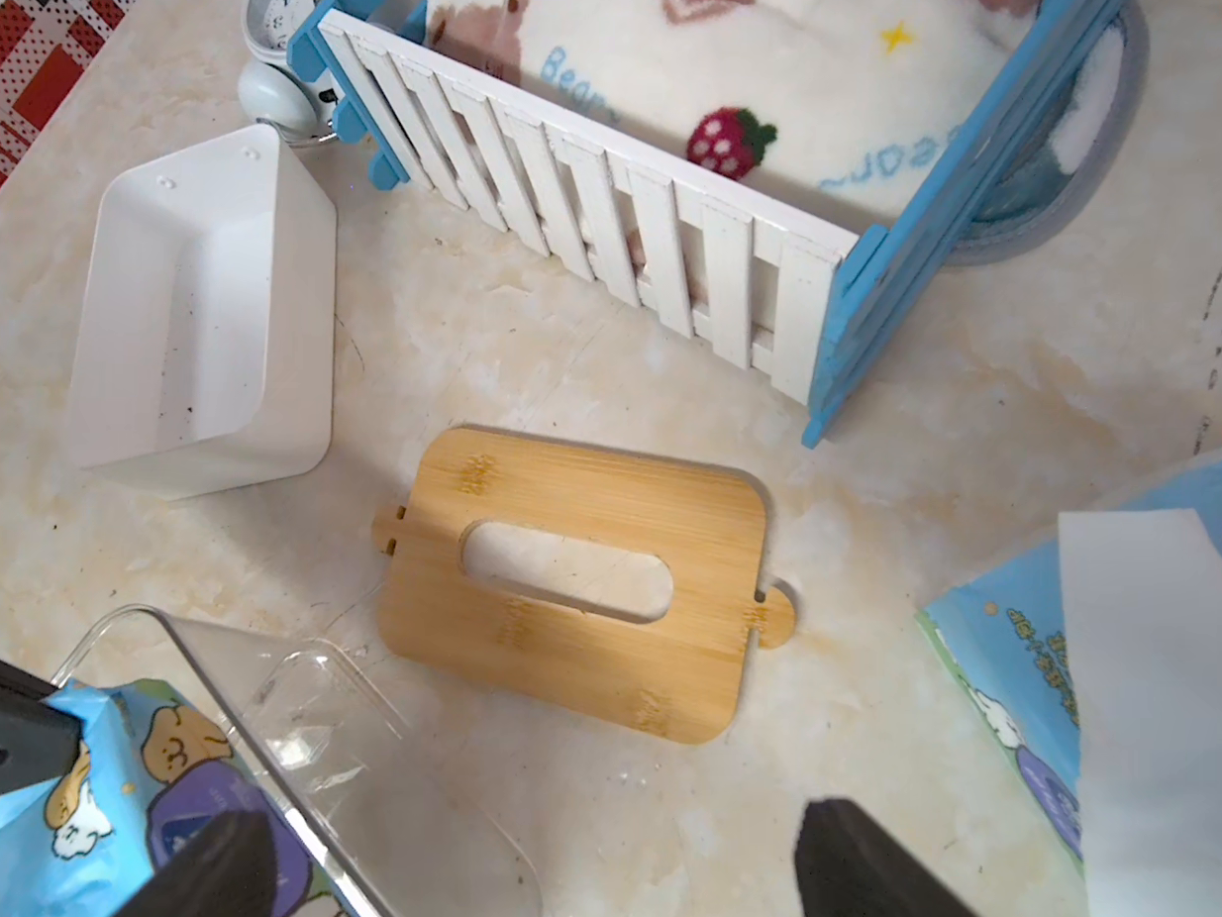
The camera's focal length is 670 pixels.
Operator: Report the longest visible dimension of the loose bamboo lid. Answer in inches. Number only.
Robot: 7.9
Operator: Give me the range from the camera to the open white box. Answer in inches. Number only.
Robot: 16.8
